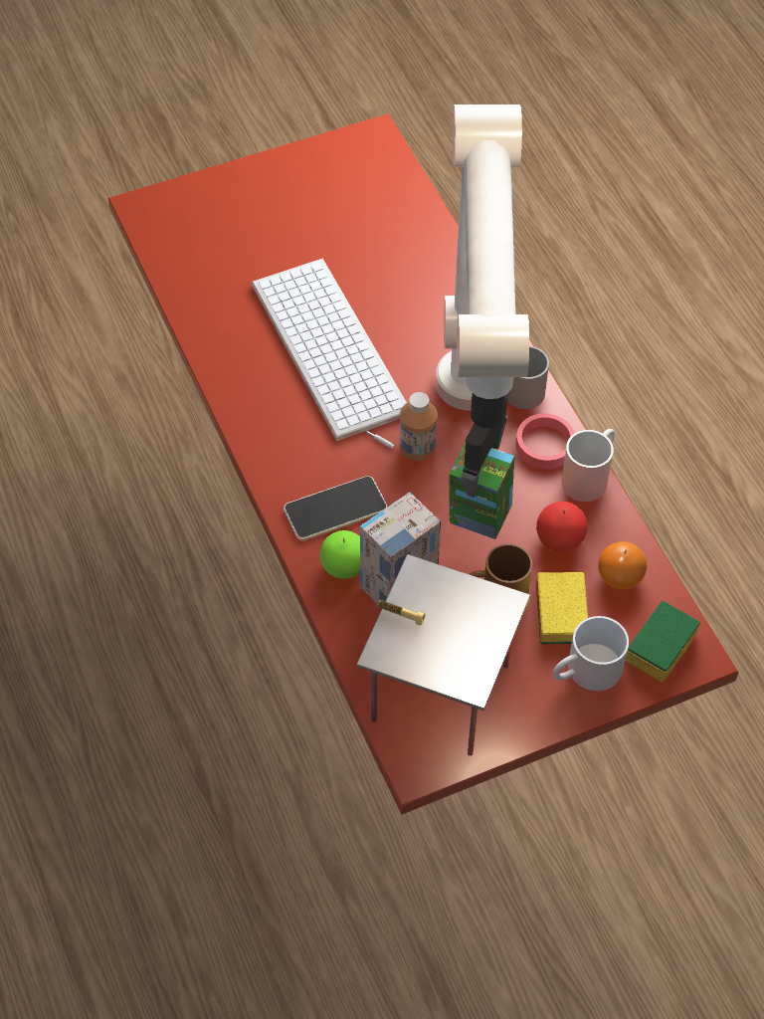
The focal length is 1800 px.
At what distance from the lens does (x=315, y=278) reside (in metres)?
3.014

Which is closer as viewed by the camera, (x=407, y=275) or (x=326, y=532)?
(x=326, y=532)

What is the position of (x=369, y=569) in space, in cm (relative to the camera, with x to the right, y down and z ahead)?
(-1.8, 8.8, 261.6)

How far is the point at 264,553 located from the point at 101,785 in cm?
59.4

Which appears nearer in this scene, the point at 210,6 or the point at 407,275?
the point at 407,275

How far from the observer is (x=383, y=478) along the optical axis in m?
2.801

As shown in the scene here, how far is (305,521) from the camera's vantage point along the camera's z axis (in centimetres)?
274.4

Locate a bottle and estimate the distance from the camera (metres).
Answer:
(418, 428), 2.753 metres

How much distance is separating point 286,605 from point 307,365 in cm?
81.6

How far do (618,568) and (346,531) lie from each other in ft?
1.327

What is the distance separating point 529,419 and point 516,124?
0.559m

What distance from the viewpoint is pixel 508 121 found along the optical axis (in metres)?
2.430

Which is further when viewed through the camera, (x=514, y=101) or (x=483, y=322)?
(x=514, y=101)

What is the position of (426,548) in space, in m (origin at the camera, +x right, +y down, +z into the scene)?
(0.064, 0.057, 2.584)

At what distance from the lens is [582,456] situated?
279.5 centimetres

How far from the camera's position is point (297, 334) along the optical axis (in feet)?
9.658

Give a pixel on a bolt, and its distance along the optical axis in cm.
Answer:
(403,612), 243.8 cm

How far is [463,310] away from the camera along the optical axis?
272.1 centimetres

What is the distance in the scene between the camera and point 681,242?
4.167 metres
